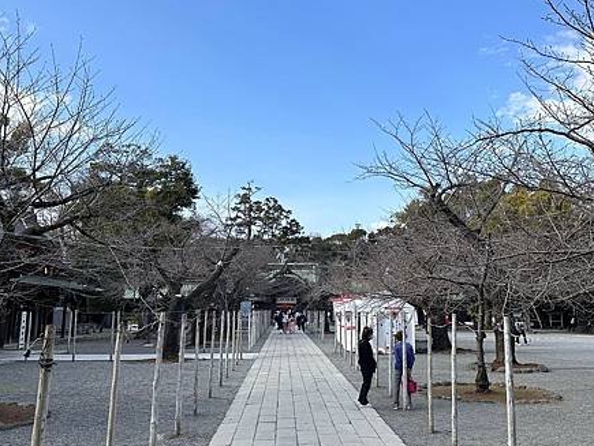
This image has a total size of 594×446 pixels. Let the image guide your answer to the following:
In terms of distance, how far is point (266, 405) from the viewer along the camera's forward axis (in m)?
13.0

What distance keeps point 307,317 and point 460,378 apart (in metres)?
35.6

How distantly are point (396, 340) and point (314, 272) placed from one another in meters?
39.7

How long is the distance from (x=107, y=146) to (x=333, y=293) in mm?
32047

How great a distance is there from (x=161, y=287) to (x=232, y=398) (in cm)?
1361

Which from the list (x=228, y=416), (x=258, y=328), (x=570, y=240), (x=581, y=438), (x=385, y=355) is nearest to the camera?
(x=570, y=240)

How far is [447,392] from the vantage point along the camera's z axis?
1449 centimetres

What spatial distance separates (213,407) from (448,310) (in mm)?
9531

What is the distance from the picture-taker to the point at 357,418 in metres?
11.2

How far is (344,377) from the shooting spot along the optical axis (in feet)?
60.2

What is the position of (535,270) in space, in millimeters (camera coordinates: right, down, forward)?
(2696, 540, 7437)

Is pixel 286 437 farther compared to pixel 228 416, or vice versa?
pixel 228 416

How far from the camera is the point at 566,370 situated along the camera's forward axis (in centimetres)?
2027

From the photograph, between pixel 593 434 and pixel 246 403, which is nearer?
pixel 593 434

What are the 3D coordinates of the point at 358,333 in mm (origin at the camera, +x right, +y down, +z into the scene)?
(1895, 3398, 20594)

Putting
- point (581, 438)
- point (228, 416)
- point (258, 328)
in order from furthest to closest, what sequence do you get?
point (258, 328) > point (228, 416) > point (581, 438)

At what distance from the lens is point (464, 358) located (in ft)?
86.7

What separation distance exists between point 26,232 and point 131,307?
29904 mm

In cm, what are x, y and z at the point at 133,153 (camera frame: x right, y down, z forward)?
(-252, -108, 1057)

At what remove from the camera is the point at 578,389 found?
15.4 metres

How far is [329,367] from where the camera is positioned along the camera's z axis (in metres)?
21.5

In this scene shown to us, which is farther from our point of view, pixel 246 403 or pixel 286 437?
pixel 246 403

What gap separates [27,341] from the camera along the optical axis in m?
27.8
